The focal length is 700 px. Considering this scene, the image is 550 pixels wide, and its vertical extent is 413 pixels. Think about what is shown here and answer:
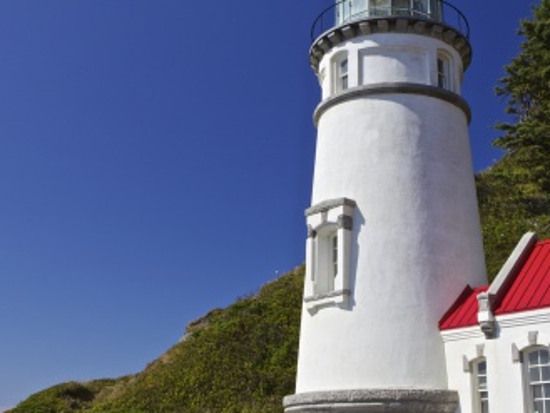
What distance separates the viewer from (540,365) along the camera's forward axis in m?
13.1

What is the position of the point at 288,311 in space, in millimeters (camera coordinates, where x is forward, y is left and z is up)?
(29741, -603, -4467)

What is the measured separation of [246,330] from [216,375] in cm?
285

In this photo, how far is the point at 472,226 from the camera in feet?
54.2

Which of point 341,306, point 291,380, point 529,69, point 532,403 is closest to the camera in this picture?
point 532,403

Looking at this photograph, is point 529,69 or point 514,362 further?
point 529,69

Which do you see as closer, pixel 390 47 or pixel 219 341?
pixel 390 47

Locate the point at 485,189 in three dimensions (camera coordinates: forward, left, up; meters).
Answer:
(35.14, -10.89, 0.86)

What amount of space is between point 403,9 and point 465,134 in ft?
11.6

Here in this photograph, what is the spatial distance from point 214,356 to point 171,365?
2.20 m

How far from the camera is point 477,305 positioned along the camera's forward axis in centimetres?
1470

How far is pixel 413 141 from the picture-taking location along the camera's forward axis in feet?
52.8

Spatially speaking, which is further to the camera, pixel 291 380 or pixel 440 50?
pixel 291 380

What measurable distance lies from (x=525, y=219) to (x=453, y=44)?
15819mm

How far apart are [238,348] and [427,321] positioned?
14563mm

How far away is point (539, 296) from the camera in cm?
1331

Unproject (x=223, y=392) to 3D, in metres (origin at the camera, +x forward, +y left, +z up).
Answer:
(26.01, 1.86, -6.81)

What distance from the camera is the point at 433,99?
1653 centimetres

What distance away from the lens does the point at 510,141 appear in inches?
1268

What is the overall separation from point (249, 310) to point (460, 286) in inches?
656

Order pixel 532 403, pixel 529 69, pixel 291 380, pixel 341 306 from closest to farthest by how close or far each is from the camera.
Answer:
pixel 532 403
pixel 341 306
pixel 291 380
pixel 529 69

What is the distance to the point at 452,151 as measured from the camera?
54.2ft

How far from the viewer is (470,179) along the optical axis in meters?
16.9
